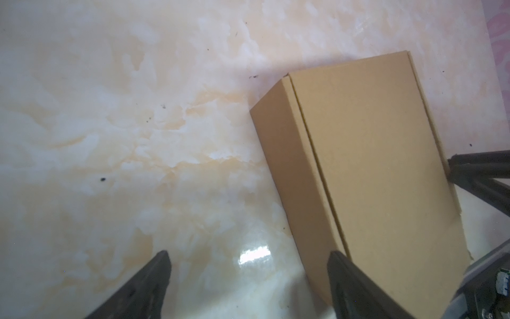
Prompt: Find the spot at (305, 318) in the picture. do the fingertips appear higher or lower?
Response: In the picture, the fingertips appear higher than the spot at (305, 318).

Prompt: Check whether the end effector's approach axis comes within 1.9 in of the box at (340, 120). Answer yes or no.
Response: No

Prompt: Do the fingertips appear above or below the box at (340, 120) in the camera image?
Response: In the camera image, the fingertips are below the box at (340, 120).

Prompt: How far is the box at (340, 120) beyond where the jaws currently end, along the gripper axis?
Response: Looks like 5.5 cm.

